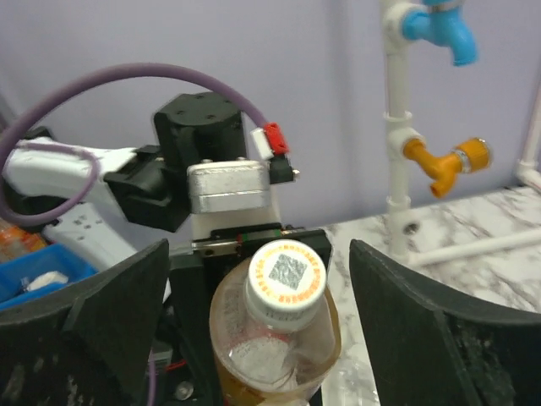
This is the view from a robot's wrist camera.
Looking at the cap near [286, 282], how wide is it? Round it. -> approx. 0.03 meters
